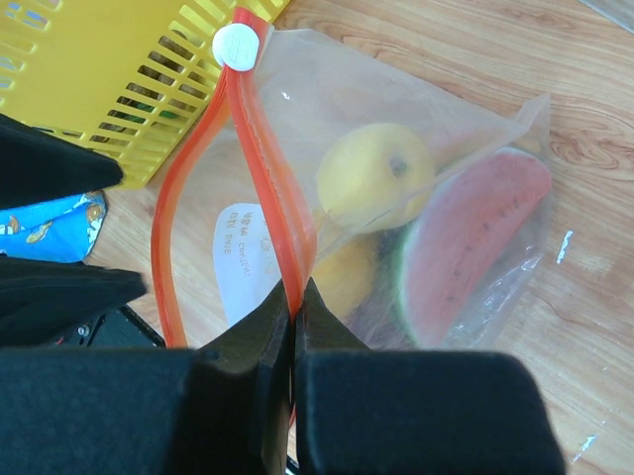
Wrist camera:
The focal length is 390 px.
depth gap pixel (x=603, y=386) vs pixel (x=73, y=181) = 8.7 cm
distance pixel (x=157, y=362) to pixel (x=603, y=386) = 34.3 cm
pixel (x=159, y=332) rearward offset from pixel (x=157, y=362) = 41.2 cm
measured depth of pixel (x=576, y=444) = 28.0 cm
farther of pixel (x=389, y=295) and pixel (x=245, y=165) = Pixel (x=245, y=165)
